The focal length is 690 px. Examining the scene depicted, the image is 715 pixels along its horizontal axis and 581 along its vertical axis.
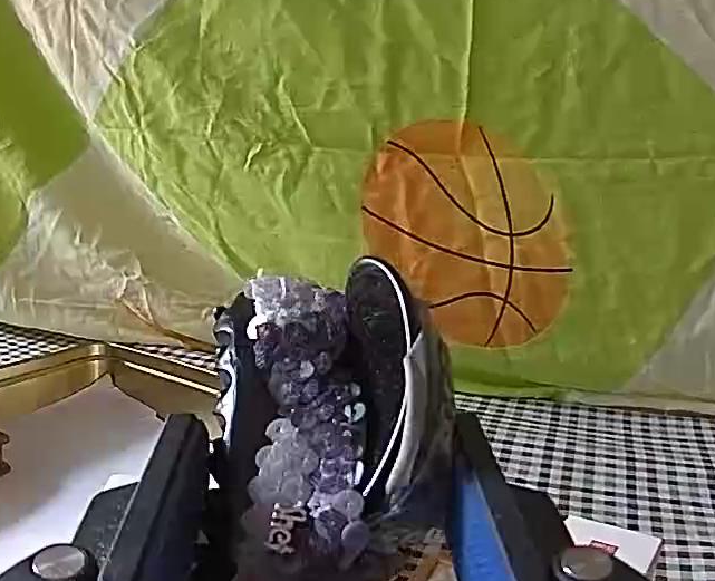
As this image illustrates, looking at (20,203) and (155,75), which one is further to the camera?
(20,203)

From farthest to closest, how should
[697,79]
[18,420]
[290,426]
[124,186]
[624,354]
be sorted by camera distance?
[124,186]
[624,354]
[697,79]
[18,420]
[290,426]

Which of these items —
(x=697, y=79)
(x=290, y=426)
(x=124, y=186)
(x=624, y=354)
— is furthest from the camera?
(x=124, y=186)

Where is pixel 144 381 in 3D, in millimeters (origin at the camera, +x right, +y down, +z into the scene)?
(-140, 62, 437)

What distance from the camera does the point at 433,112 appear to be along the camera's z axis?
18.34 inches

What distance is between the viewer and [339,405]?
11.6cm

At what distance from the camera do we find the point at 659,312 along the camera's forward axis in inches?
18.22

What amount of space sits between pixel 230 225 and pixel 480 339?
20.9cm

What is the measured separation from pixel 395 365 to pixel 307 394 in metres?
0.017

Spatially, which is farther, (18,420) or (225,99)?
(225,99)

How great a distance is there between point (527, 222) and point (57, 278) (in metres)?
0.405

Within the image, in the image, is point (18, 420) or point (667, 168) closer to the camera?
point (18, 420)

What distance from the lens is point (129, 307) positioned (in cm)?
57.4

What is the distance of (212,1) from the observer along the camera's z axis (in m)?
0.478

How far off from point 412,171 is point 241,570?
15.86 inches

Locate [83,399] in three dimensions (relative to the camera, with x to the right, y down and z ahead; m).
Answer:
(-0.182, 0.075, 0.428)

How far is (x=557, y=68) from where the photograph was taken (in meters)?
0.443

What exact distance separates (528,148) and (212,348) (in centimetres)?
30.7

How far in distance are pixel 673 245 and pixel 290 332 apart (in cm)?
40.3

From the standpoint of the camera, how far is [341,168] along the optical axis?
48.8 cm

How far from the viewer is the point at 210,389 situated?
408 mm

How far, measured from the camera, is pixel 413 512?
102mm

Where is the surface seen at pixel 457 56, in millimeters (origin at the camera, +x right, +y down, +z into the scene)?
(71, -162, 454)
